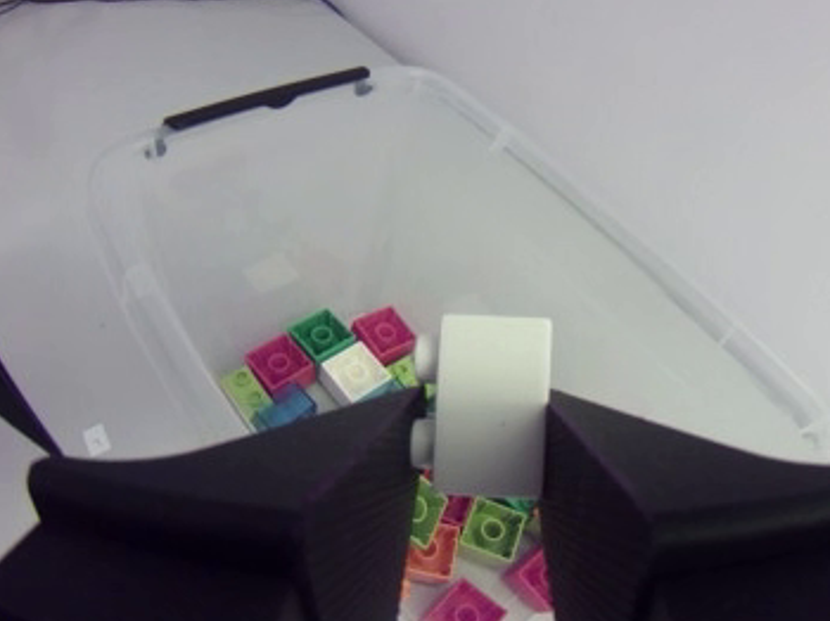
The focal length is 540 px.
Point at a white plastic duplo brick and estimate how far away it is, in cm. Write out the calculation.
Pixel: (487, 385)
Endpoints: (475, 497), (488, 315)
Size in pixels = sqrt((488 - 475)^2 + (497 - 315)^2) = 182 px
Real size ≈ 3.1 cm
Depth = focal length * real size / size in pixels = 540 * 3.1 / 182 = 9.2 cm
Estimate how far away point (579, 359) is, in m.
0.261
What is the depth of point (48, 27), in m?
0.519
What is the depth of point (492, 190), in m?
0.267
